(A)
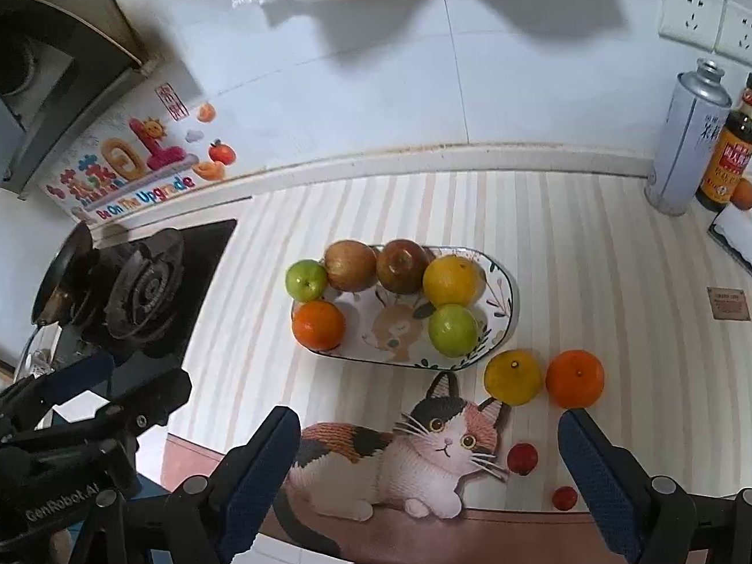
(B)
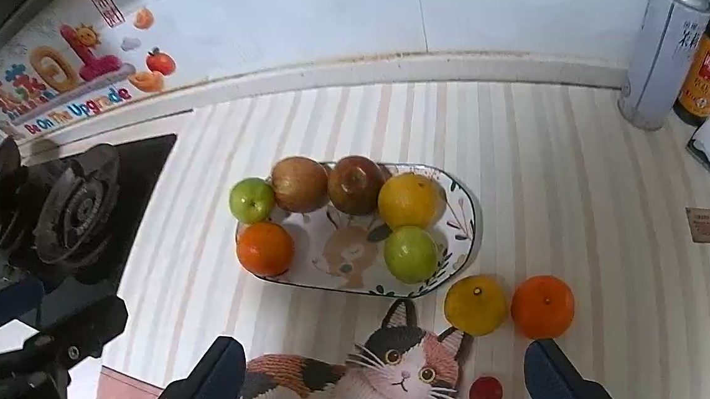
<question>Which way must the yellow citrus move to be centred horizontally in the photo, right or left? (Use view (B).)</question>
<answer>Left.</answer>
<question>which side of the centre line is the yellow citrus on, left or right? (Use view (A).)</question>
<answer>Right.</answer>
